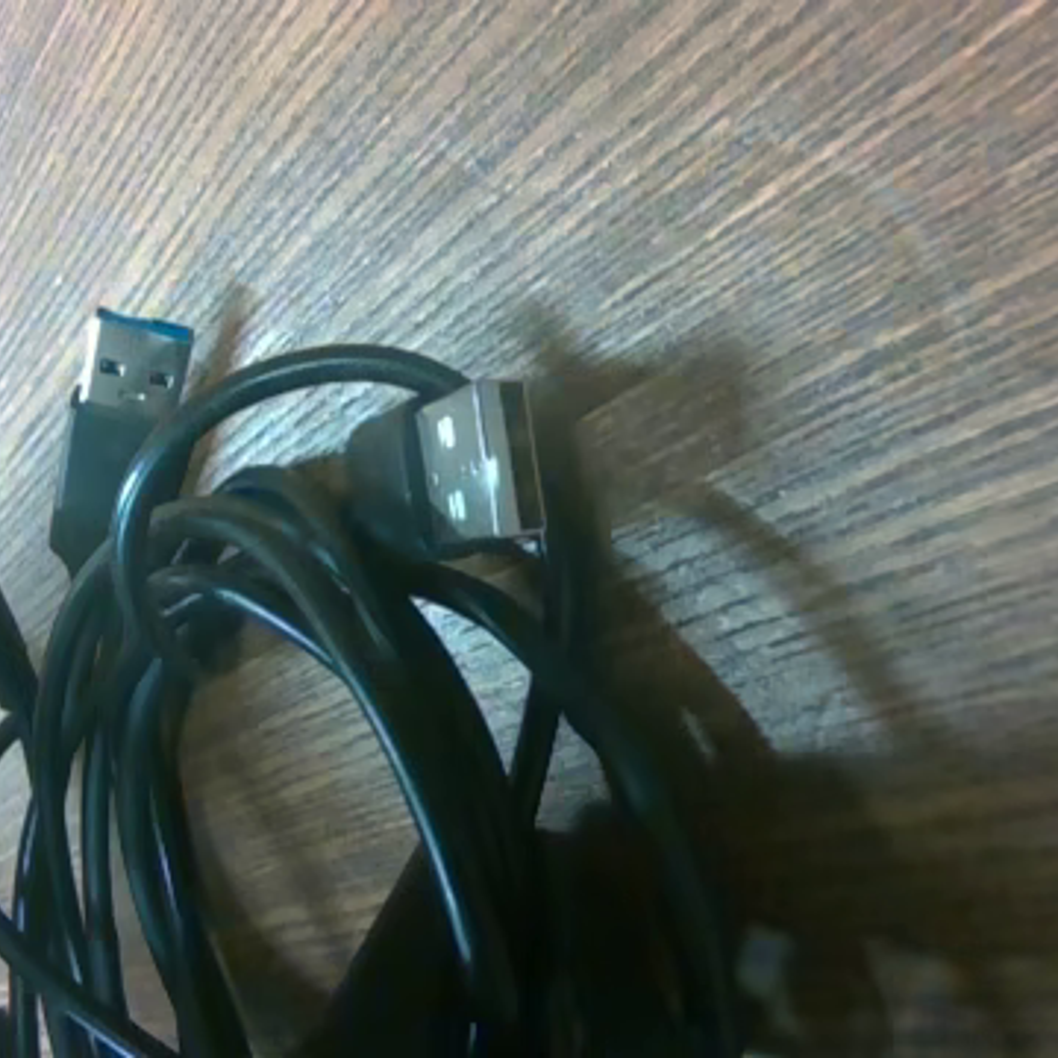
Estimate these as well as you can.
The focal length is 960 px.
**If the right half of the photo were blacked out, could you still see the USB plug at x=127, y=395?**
yes

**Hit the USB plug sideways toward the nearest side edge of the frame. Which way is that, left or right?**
left

